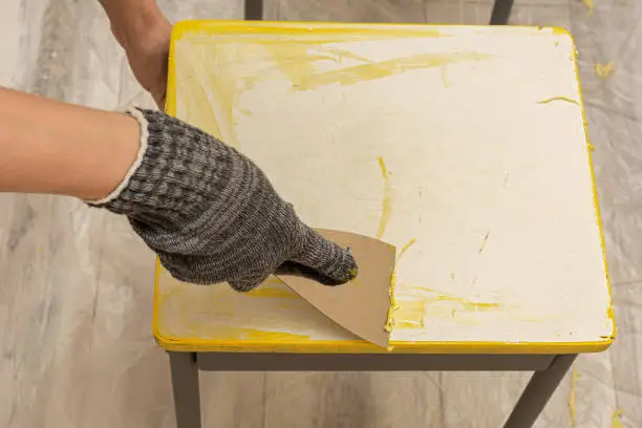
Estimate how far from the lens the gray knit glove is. 34.0 inches
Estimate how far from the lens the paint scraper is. 41.3 inches
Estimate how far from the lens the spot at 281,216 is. 35.8 inches
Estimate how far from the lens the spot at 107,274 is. 60.2 inches
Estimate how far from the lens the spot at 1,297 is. 59.2 inches
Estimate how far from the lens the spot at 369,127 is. 44.7 inches
